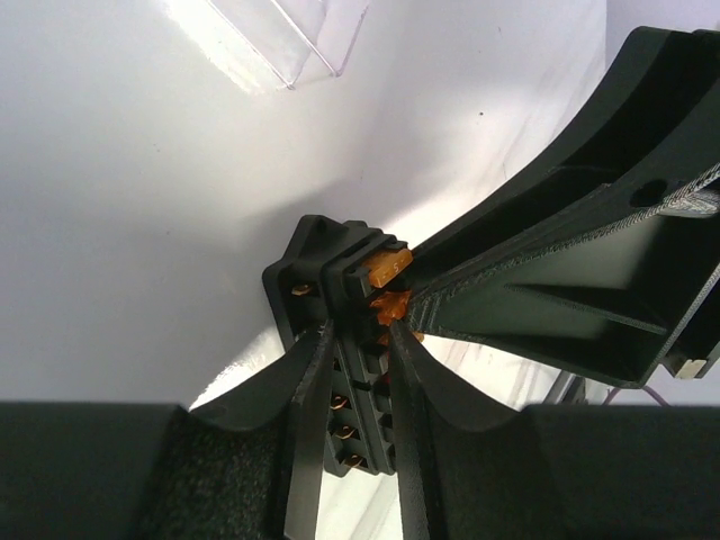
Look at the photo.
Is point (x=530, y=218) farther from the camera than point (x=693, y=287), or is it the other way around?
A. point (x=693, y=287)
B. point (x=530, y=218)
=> B. point (x=530, y=218)
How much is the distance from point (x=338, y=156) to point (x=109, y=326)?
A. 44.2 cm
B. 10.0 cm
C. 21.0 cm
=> B. 10.0 cm
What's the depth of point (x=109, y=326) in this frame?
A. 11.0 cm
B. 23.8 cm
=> A. 11.0 cm
